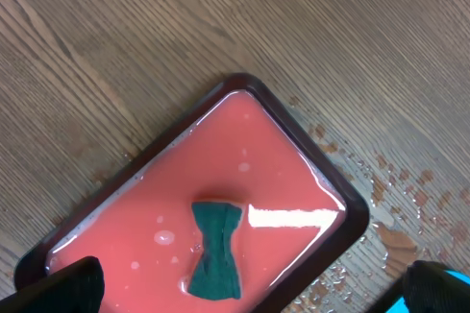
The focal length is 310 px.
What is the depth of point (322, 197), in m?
0.313
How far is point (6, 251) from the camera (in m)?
0.291
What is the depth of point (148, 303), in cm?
29.8
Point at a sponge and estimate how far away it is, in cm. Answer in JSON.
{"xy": [213, 283], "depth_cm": 28.0}
